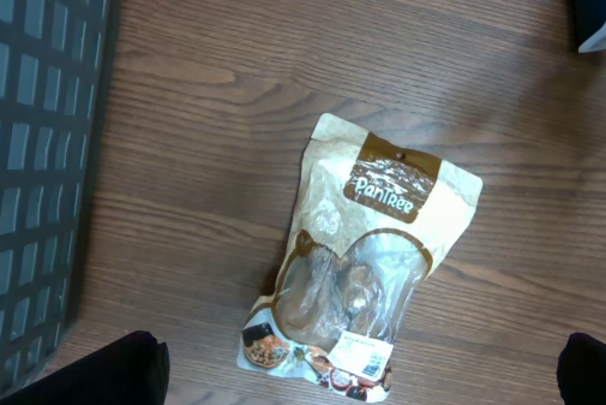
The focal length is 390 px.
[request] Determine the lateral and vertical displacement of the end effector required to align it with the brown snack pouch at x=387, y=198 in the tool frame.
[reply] right by 3.2 centimetres and down by 6.0 centimetres
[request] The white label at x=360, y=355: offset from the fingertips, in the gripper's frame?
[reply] right by 1.0 centimetres, down by 17.6 centimetres and forward by 17.3 centimetres
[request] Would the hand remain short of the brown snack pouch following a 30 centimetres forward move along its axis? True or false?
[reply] false
